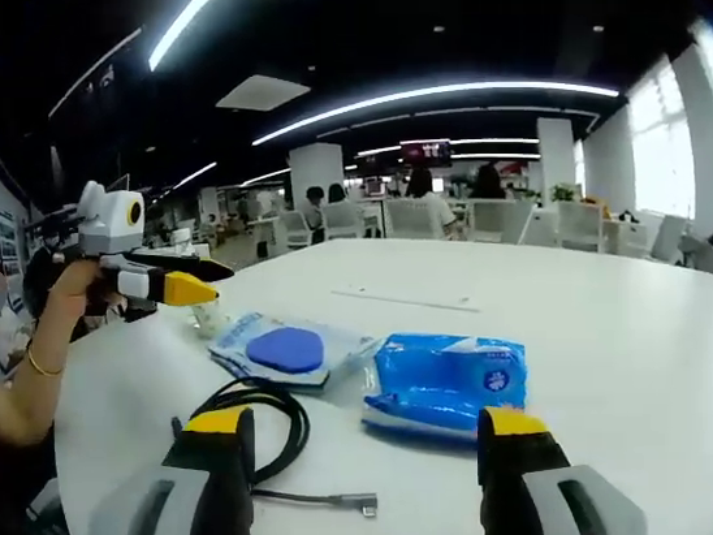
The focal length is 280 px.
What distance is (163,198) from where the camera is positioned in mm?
4998

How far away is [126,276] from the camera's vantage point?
171 mm

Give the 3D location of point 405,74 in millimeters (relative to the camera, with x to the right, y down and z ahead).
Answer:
(720, -2929, 3385)

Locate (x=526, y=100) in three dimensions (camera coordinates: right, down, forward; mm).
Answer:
(3163, -3243, 3787)

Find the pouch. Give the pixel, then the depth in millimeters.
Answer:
[290,352], 317 millimeters

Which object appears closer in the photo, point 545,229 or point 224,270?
point 224,270

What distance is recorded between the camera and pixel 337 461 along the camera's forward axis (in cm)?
17.3

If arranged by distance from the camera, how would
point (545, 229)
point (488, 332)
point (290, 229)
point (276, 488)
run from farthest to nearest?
1. point (290, 229)
2. point (545, 229)
3. point (488, 332)
4. point (276, 488)

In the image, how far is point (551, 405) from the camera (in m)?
0.187

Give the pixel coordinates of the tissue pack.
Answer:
(446, 383)

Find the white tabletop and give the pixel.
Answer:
(649, 363)

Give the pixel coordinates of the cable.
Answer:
[301,431]

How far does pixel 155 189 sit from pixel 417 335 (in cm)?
680.0

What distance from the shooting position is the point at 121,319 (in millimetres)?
511

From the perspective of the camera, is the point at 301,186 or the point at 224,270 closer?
the point at 224,270

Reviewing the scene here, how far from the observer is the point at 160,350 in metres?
0.357

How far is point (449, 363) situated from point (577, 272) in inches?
23.28

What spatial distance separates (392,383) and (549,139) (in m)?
6.318

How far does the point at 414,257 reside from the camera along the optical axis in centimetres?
79.4

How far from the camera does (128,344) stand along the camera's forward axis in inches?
15.01

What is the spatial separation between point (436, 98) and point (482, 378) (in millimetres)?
5386
